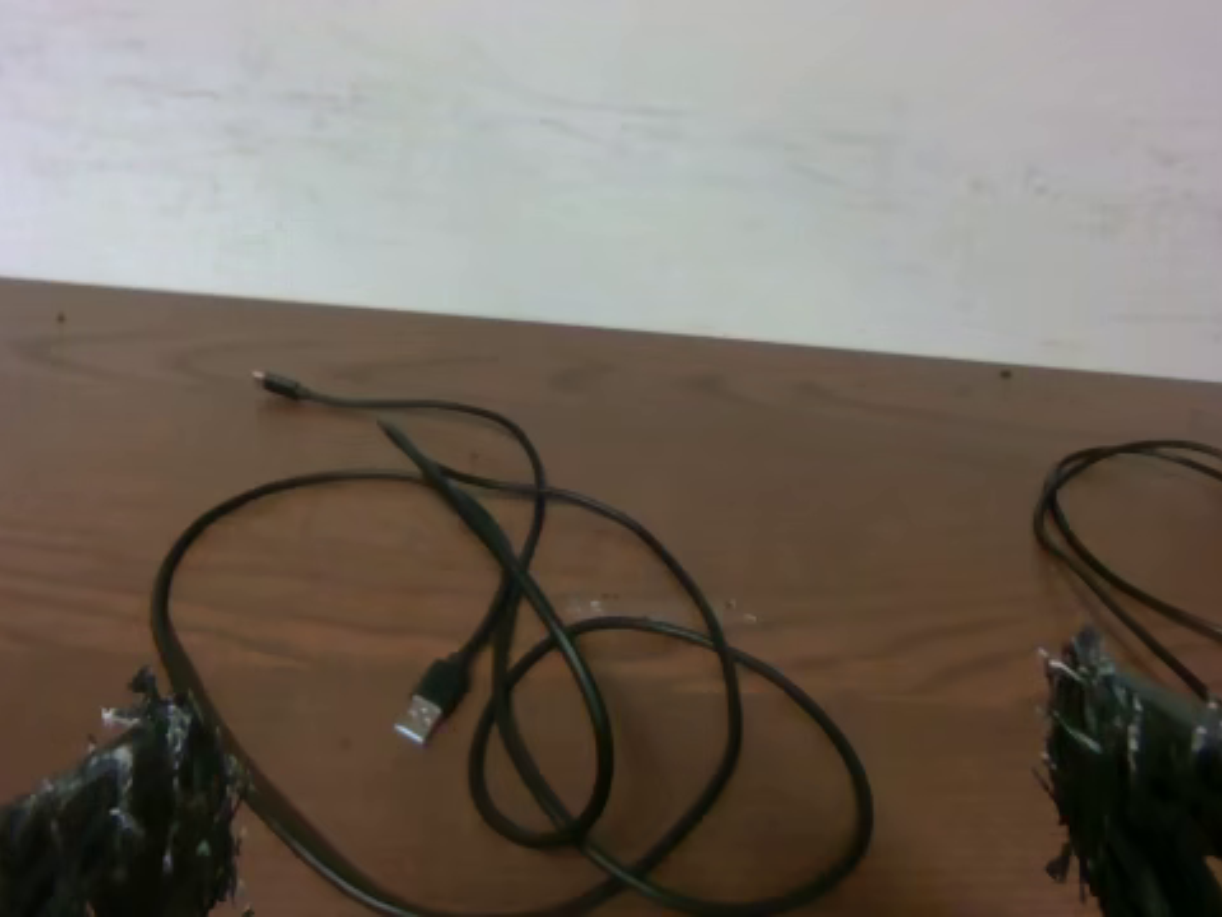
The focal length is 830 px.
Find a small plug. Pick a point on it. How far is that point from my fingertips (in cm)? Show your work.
Where the fingertips would meet: at (612, 758), depth ≈ 9.5 cm
Small plug: at (444, 686), depth ≈ 30.4 cm
Forward = object depth - fingertip depth = 30.4 - 9.5 = 20.9 cm
Right of the fingertips ≈ -6.2 cm
Down from the fingertips ≈ 5.0 cm
Total distance = √(forward² + right² + down²) = √(20.9² + (-6.2)² + 5.0²) = 22.4 cm
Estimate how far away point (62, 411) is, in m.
0.44
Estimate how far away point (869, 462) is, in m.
0.49
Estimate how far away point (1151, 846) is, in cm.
8.1
